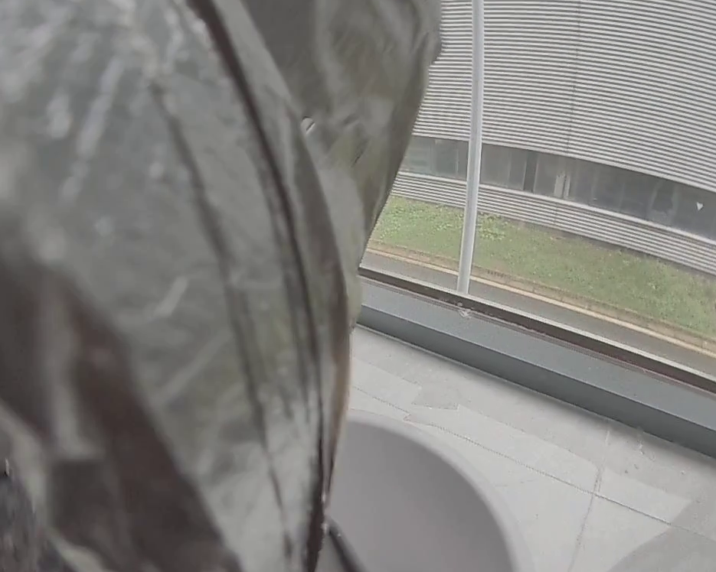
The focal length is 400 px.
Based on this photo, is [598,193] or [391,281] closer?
[598,193]

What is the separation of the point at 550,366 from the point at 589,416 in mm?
88

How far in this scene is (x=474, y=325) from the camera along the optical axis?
23.26 inches

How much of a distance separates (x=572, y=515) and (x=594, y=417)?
0.489 ft

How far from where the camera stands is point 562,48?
0.485 meters

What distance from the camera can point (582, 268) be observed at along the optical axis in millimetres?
510

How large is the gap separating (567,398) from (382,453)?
387 millimetres

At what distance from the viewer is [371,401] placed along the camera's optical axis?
1.805 feet

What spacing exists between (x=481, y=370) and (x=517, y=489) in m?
0.188

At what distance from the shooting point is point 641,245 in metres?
0.452

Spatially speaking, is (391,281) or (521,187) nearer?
(521,187)

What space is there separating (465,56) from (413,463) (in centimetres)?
49.5

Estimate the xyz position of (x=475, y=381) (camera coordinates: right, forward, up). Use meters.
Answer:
(0.171, 0.561, -0.135)

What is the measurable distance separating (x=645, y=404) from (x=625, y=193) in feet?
0.864

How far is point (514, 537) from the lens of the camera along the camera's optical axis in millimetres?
181

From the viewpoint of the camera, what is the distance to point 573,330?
0.555m

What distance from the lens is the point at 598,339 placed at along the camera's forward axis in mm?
534

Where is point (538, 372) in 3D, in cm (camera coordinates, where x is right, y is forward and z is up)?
(25.1, 52.5, -11.6)

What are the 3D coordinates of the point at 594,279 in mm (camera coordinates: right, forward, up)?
(321, 508, 11)

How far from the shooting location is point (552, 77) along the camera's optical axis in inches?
17.78

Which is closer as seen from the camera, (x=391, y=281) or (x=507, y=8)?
(x=507, y=8)
